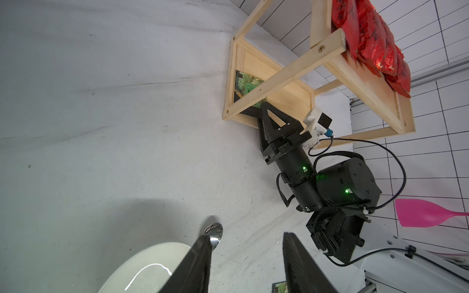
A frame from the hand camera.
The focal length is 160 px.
1. What's the planar correction from the current tool axis to the red sachet at 342,15?
Right: 103 mm; up: 125 mm.
2. if the hand moves 60 mm straight ahead, does it still fall short of the red sachet at 342,15
Yes.
